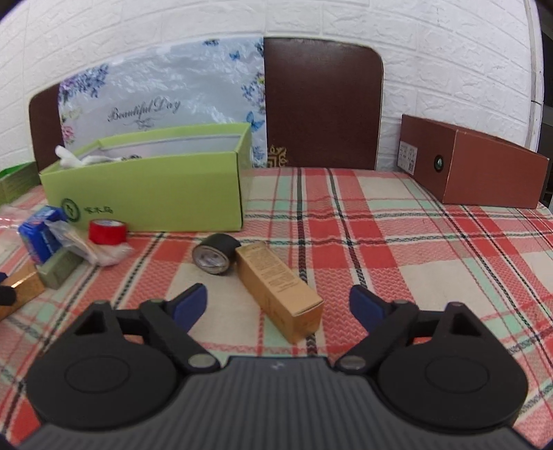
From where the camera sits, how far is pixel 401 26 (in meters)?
0.338

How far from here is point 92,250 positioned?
19.5cm

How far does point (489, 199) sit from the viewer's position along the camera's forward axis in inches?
12.08

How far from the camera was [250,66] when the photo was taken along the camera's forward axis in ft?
1.241

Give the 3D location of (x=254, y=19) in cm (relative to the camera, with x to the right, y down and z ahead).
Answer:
(-4.0, -36.4, 35.1)

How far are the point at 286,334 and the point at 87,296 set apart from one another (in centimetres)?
17.3

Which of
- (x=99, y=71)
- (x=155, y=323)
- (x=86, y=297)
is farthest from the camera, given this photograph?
(x=99, y=71)

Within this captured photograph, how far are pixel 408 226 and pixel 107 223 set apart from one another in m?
0.340

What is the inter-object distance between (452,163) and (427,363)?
0.331m

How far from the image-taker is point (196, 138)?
0.362 metres

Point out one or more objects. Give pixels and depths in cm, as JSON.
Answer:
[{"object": "black tape roll", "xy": [216, 254], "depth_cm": 20.1}, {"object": "red tape roll", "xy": [107, 232], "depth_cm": 22.4}, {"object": "brown box", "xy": [477, 166], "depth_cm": 28.1}]

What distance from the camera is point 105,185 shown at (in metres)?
0.235

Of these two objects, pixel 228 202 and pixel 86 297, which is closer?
pixel 86 297

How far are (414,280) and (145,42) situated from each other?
57.8 cm

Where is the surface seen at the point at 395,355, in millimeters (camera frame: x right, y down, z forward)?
(31, 34, 55)

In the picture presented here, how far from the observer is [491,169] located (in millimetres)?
282

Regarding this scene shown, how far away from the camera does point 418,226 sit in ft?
0.891

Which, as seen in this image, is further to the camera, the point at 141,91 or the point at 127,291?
the point at 141,91
